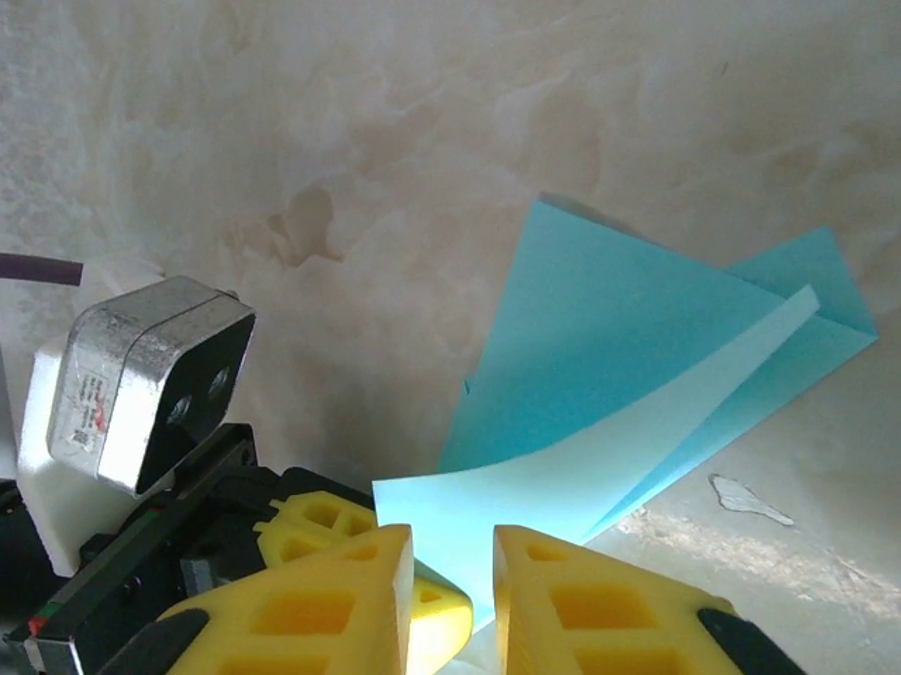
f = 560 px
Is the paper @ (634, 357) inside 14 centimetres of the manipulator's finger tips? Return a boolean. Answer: True
